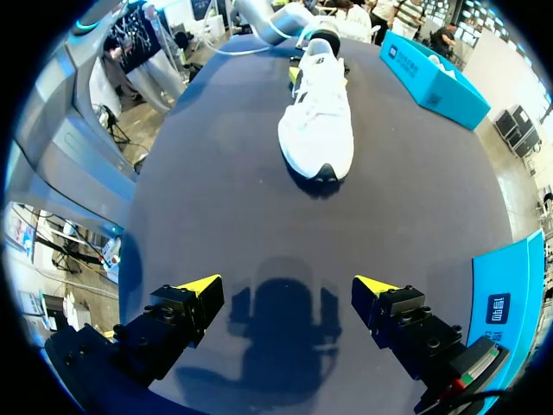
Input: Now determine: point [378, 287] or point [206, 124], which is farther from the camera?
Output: It would be point [206, 124].
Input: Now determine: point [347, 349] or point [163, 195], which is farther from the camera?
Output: It would be point [163, 195].
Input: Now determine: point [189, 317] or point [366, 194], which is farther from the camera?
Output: It would be point [366, 194].
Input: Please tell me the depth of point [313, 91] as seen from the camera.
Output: Its depth is about 8.5 inches.
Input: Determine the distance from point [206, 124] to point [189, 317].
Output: Somewhere around 13.3 inches.
